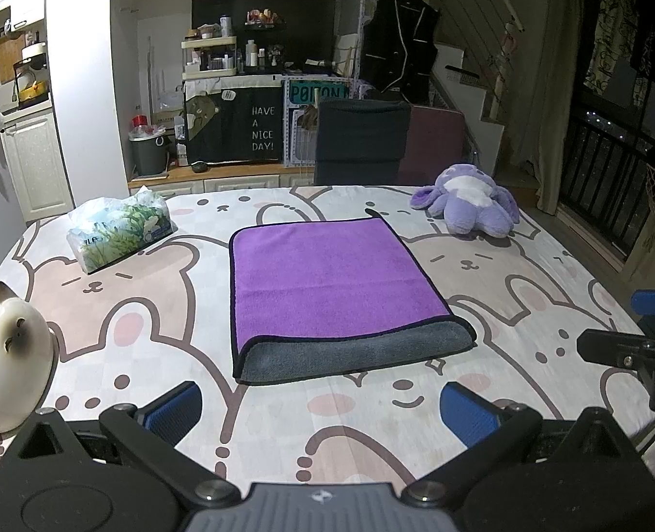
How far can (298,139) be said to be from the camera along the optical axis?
7.153 ft

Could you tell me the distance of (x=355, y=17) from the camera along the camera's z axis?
182.6 cm

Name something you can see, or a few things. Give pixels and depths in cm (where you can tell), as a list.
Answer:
- purple towel (336, 276): 53.7 cm
- purple plush toy (467, 204): 66.1 cm
- tissue pack (121, 233): 52.0 cm
- table (540, 286): 56.8 cm
- white cat figurine (3, 363)
- dark chair (361, 141): 138.6 cm

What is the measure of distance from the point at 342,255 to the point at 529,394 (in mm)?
353

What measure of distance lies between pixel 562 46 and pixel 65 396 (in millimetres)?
3556

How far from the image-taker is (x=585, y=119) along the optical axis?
7.581 ft

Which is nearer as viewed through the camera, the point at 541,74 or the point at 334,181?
the point at 334,181

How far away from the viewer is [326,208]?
0.722 meters

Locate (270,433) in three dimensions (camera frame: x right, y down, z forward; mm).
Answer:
(-56, 165, 327)

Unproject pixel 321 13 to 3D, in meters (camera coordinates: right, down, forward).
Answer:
(-0.028, -1.758, 2.052)

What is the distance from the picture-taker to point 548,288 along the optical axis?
0.567 meters

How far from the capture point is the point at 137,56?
1927 millimetres

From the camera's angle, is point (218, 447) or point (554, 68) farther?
point (554, 68)

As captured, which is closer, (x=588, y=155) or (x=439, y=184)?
(x=439, y=184)

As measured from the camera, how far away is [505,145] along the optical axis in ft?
9.255

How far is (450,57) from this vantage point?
197.3cm

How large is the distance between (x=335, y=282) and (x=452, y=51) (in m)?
2.174

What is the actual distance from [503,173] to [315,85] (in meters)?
1.797
